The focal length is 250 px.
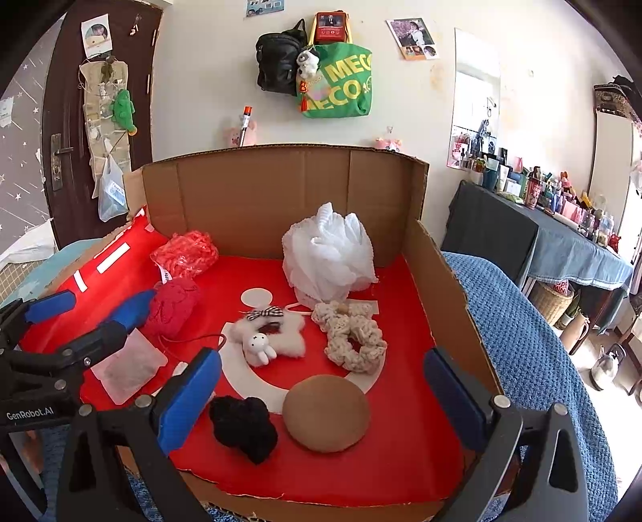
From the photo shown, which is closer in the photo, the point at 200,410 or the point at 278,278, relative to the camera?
the point at 200,410

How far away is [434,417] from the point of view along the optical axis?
131 mm

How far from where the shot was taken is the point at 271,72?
30.54 inches

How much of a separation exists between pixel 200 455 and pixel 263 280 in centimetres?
18.8

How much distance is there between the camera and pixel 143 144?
1026mm

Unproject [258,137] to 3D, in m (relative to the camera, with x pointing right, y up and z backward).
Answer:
(-0.327, 0.729, -1.087)

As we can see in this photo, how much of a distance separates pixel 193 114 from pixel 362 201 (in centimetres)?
136.5

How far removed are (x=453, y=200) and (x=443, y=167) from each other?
0.643 feet

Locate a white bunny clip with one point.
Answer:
(268, 335)

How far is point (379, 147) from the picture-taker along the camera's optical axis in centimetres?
103.3

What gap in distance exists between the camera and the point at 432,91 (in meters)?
0.872

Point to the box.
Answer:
[437,289]

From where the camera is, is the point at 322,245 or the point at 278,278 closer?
the point at 322,245

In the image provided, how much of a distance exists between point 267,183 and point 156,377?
0.721 feet

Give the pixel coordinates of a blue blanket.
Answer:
(533,361)

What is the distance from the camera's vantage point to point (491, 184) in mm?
947

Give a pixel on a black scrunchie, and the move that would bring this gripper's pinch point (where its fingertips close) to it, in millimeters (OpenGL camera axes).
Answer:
(243,426), offset (-41, -38, 25)

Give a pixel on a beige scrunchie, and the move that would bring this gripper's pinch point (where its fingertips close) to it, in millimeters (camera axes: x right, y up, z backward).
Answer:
(353, 335), offset (23, -6, -51)

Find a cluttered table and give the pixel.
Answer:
(561, 240)

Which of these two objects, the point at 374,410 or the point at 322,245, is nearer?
the point at 374,410

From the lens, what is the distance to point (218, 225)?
284mm

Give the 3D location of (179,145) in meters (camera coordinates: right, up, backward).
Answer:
(-0.833, 0.780, -1.116)

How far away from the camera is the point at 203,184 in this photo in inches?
10.09
